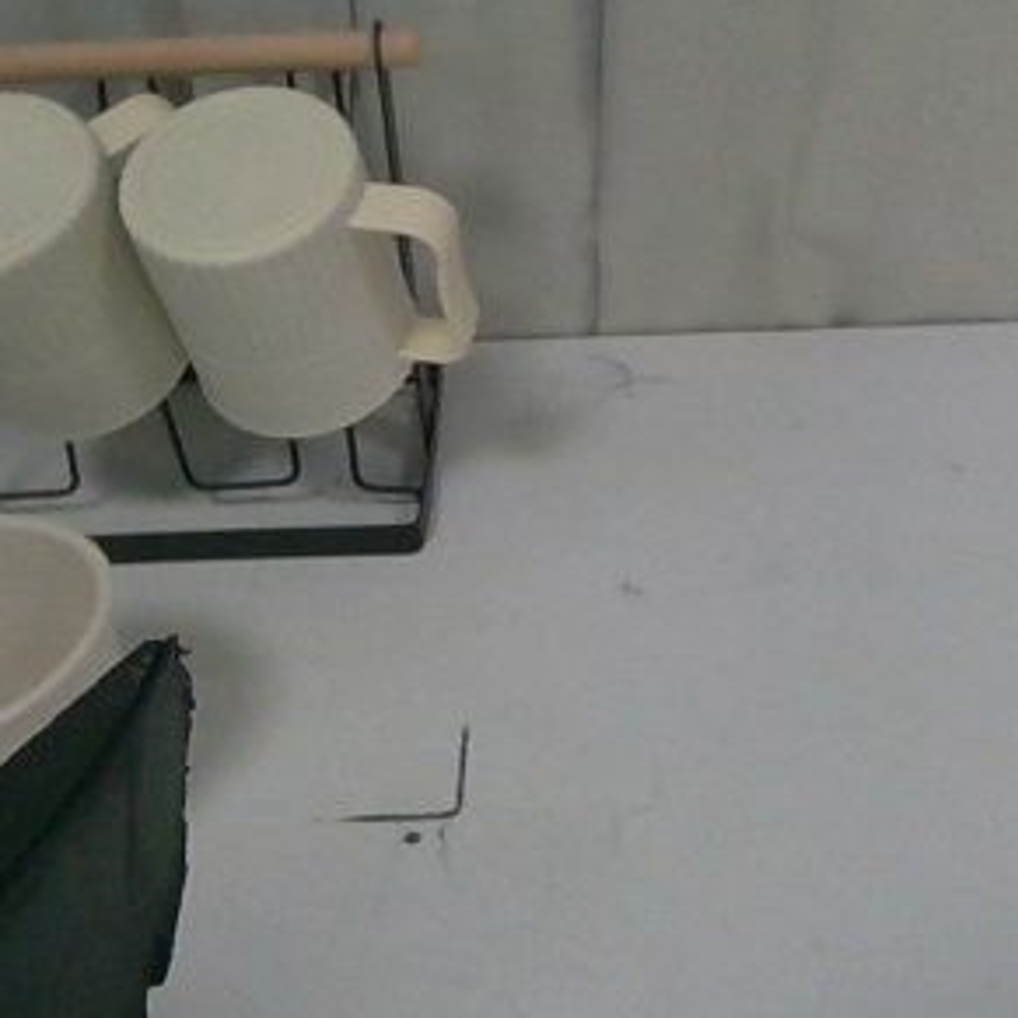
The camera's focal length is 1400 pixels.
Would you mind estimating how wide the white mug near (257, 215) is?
3 inches

